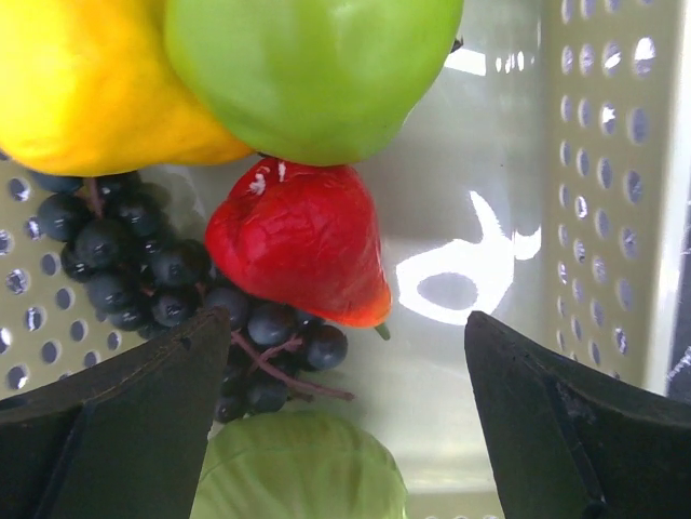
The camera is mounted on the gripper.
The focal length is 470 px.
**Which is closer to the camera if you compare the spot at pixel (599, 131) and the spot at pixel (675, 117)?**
The spot at pixel (675, 117)

